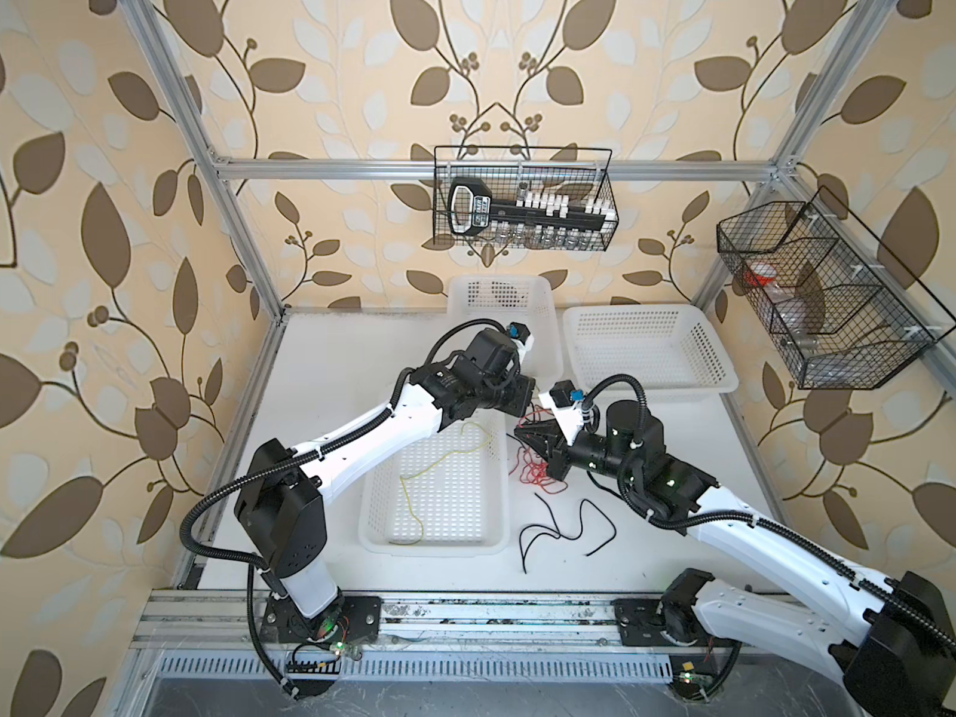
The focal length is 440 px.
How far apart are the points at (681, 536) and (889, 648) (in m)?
0.196
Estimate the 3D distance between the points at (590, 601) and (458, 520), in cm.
27.3
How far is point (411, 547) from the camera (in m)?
0.839
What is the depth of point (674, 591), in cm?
67.5
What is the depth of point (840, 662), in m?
0.458
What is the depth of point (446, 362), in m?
0.636
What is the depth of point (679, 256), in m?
1.113
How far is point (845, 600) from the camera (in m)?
0.423
